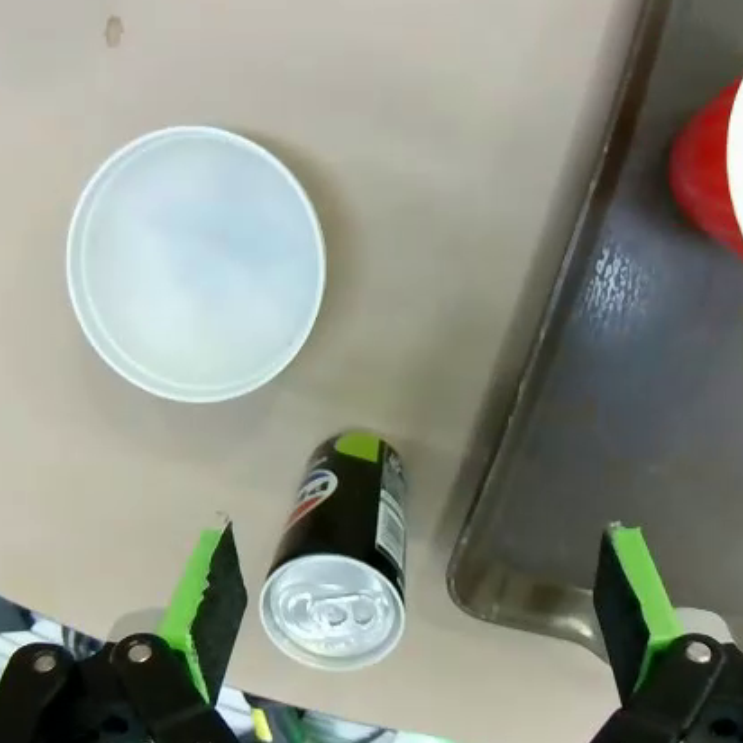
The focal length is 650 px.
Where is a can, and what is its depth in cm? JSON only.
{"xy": [338, 554], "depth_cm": 21.3}
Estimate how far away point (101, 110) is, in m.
0.280
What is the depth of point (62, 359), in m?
0.315
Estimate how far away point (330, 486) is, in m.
0.261
